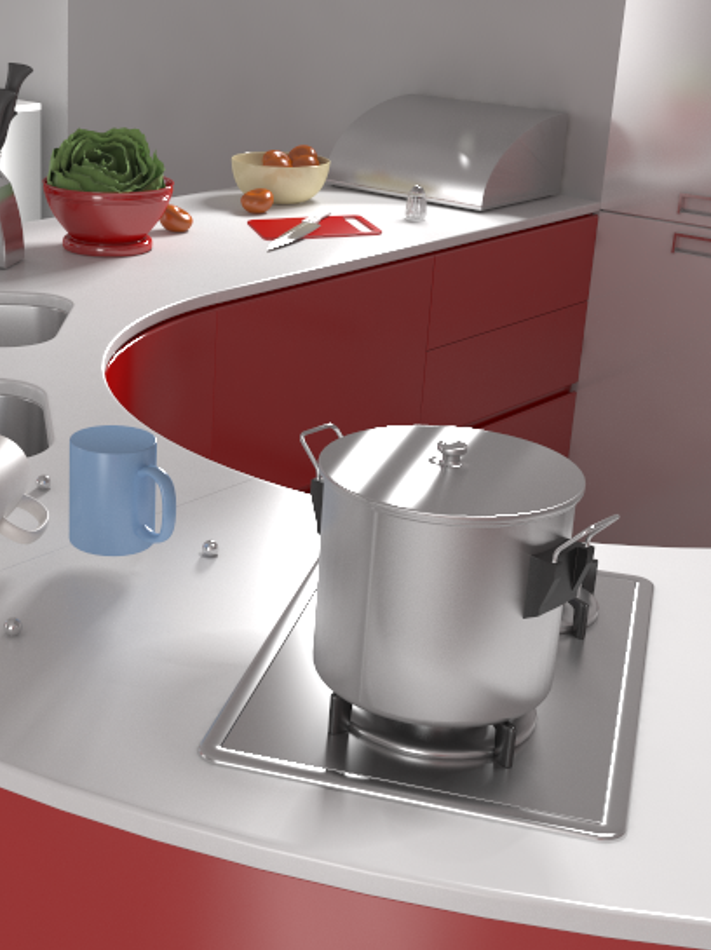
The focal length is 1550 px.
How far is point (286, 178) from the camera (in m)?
3.137
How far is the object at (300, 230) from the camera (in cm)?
287.2
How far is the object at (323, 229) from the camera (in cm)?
292.3
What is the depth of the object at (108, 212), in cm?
270.9
